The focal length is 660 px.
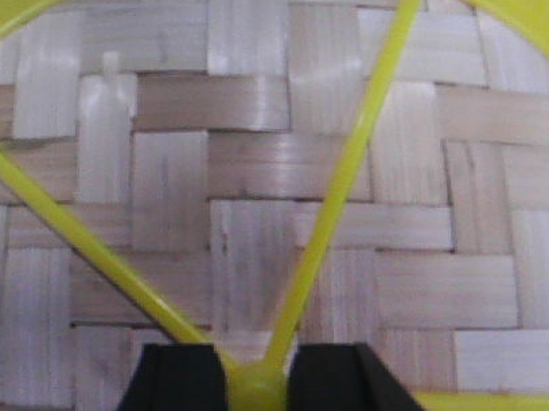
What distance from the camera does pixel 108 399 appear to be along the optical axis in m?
0.13

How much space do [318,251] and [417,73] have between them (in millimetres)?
48

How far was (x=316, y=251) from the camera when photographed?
14.1 cm

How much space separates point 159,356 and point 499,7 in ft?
0.38

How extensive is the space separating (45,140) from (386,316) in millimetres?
83

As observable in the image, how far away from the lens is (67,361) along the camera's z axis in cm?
13.4

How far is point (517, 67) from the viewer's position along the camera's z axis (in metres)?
0.16

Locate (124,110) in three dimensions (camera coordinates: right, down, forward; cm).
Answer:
(-3.3, -2.1, 14.4)

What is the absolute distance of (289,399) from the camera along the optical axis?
4.19 inches

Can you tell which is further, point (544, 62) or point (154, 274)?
point (544, 62)

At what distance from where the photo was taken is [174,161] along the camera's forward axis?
0.14 metres

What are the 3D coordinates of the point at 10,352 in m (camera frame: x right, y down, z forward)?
(-0.055, 0.030, 0.135)

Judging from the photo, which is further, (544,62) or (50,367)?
(544,62)

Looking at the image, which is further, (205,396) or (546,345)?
(546,345)

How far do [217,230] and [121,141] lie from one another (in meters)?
0.03

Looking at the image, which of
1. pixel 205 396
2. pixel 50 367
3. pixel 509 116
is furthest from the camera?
pixel 509 116

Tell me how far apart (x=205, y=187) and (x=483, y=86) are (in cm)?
6.9

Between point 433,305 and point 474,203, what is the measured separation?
25 millimetres

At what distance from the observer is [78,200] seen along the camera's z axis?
14.0cm

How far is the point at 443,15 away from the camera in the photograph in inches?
6.25

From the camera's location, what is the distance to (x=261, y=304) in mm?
137

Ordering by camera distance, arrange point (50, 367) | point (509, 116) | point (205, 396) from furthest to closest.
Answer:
point (509, 116) → point (50, 367) → point (205, 396)

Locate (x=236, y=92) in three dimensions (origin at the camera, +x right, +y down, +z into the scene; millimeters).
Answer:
(-8, -25, 144)
